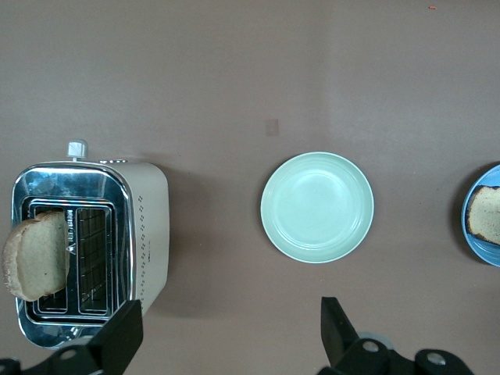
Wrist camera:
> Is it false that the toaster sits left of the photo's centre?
no
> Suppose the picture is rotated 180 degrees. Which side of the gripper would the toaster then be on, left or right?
right
